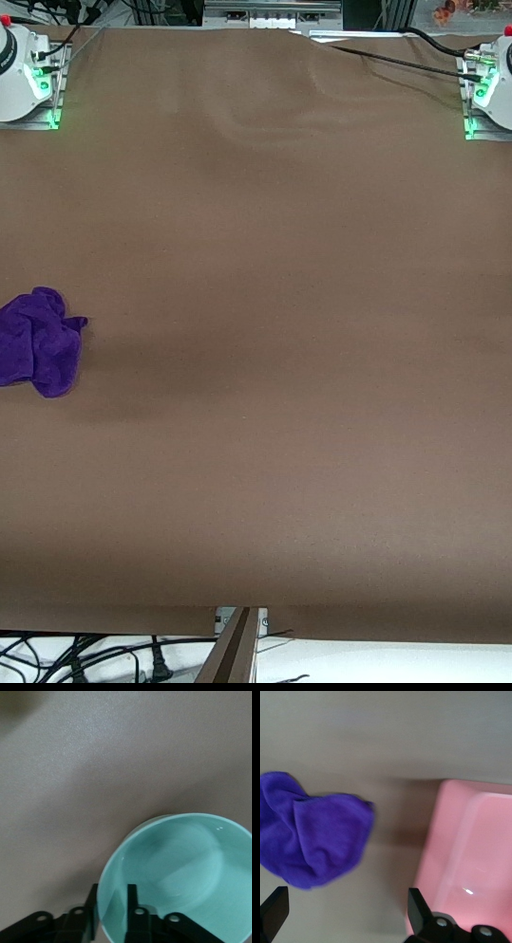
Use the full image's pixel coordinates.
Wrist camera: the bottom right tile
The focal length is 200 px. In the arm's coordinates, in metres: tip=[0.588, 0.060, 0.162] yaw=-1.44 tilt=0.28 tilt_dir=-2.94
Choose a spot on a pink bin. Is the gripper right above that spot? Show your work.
Pink bin: at (478, 864)
Spot straight below the gripper: (353, 818)
Error right in the image ≈ 0.220 m
Error up in the image ≈ -0.100 m
Image right, in the arm's axes = (cos(yaw), sin(yaw)) = (cos(-1.44), sin(-1.44)) = (0.130, -0.991)
Image up, in the arm's axes = (-sin(yaw), cos(yaw)) = (0.991, 0.130)
Move = error right × image right + error up × image up = 0.220 × (0.130, -0.991) + (-0.100) × (0.991, 0.130) = (-0.071, -0.231) m
Goal = tip + move = (0.588, 0.060) + (-0.071, -0.231) = (0.517, -0.171) m
Length of the move = √((-0.071)² + (-0.231)²) = 0.242 m
Lined up (within 0.02 m)? 0.242 ≥ 0.02, so no
